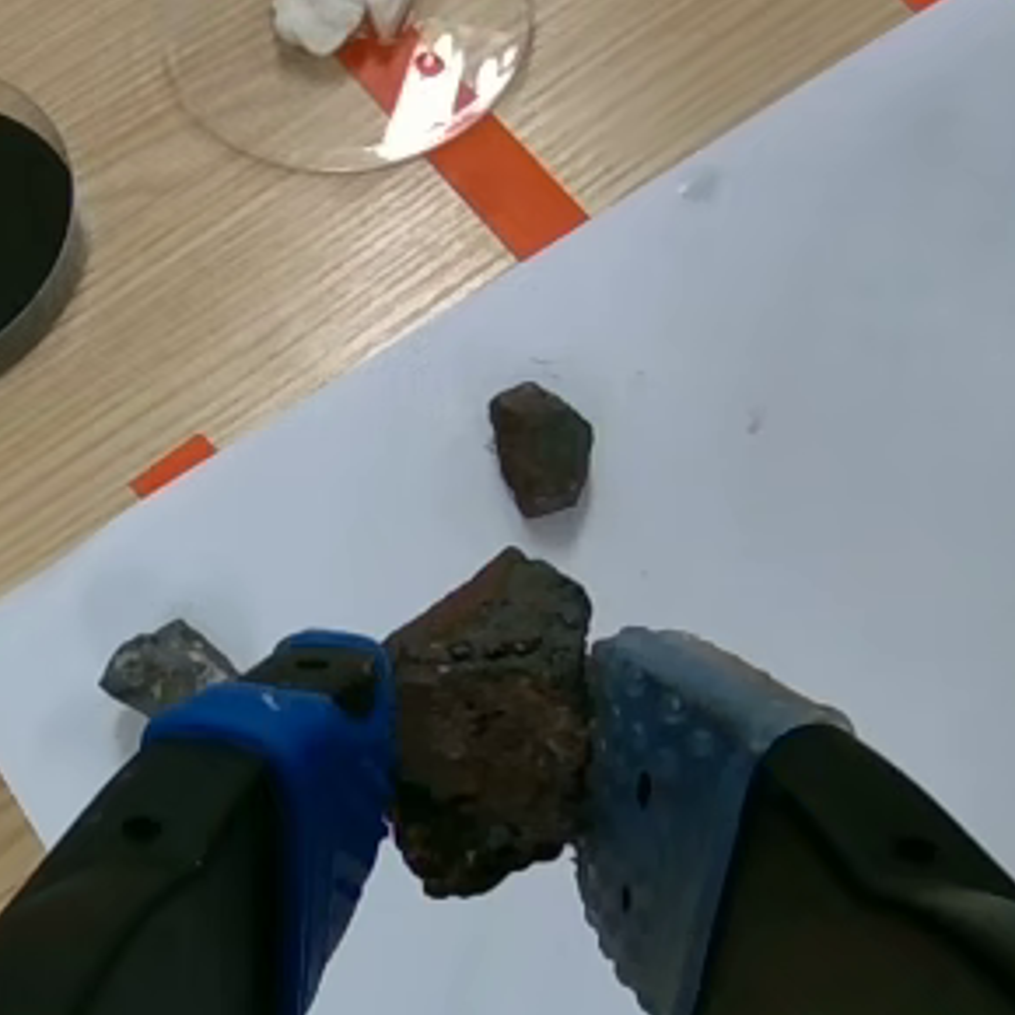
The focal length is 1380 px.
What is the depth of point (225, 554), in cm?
29.6
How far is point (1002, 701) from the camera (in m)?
0.271
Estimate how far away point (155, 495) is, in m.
0.302
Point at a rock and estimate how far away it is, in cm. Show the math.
Pixel: (540, 428)
Edge pixels: (529, 381), (562, 510)
Span in pixels = sqrt((562 - 529)**2 + (510 - 381)**2) = 133 px
Actual span ~ 2.8 cm
Depth = focal length * actual span / span in pixels = 1380 * 2.8 / 133 = 29.1 cm
